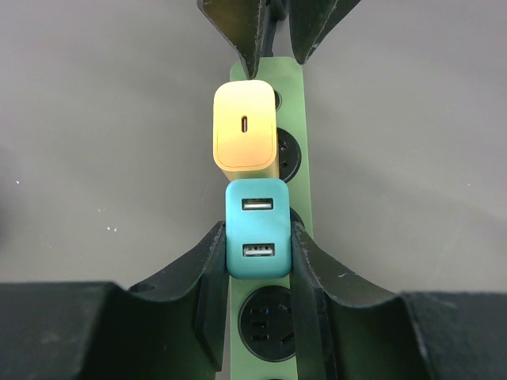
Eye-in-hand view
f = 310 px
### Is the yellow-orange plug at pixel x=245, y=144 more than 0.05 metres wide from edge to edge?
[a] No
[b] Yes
a

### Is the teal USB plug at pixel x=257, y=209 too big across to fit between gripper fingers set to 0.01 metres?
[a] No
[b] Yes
b

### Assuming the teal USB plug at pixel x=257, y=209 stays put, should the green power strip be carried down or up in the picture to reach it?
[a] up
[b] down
b

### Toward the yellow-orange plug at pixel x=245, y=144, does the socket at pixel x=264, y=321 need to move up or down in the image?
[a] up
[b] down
a

